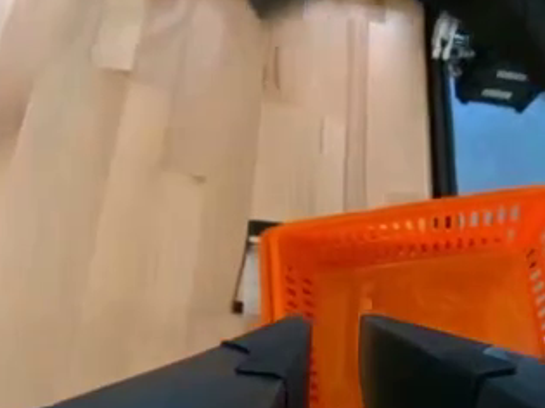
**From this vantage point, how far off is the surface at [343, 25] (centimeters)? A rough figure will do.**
Close to 74 cm.

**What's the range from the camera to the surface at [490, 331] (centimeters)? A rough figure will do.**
Around 33 cm.

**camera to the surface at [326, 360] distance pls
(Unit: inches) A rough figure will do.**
14 in, roughly.

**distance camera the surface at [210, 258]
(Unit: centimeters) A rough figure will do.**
It's 55 cm away.

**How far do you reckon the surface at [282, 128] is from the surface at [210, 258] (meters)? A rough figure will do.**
I'd say 0.18 m.

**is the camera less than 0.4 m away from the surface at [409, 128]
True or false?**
False.

